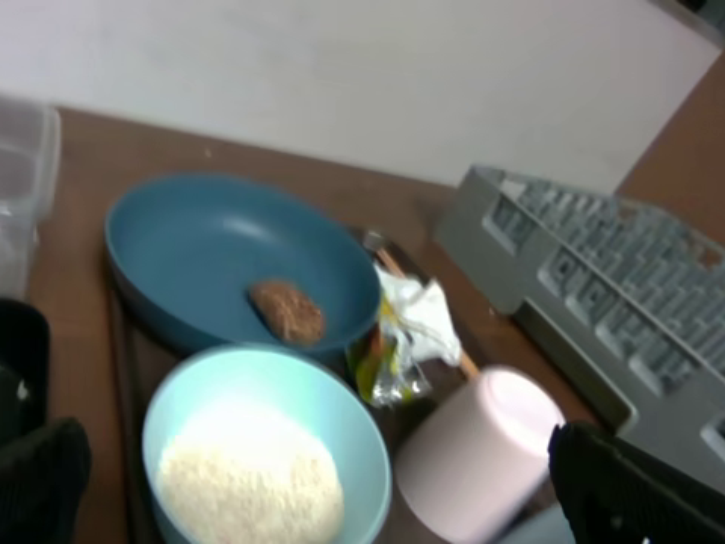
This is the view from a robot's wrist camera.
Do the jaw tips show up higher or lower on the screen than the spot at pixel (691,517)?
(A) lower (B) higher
B
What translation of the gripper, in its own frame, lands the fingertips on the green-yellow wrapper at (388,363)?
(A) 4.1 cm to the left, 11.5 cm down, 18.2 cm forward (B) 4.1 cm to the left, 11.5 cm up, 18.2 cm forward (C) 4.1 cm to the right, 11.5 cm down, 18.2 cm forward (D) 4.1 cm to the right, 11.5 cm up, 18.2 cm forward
C
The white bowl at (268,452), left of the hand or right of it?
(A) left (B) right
A
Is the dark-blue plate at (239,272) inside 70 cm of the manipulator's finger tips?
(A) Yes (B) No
A
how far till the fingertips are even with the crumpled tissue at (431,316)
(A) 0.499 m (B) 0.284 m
B
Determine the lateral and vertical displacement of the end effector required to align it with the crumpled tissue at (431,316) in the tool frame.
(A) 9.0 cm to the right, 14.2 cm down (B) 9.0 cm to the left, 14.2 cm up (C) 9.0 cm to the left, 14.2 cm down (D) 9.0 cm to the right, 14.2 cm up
A
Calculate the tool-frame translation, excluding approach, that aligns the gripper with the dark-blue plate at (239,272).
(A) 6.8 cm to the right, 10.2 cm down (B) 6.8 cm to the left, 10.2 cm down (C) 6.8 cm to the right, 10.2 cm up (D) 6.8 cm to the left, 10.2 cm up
B
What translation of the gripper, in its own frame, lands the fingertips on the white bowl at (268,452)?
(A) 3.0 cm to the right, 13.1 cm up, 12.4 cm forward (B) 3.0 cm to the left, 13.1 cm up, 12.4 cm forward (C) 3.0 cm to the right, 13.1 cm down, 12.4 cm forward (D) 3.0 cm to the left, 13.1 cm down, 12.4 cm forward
D
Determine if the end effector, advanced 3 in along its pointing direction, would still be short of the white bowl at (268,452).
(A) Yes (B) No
A
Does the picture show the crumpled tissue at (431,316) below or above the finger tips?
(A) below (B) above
B
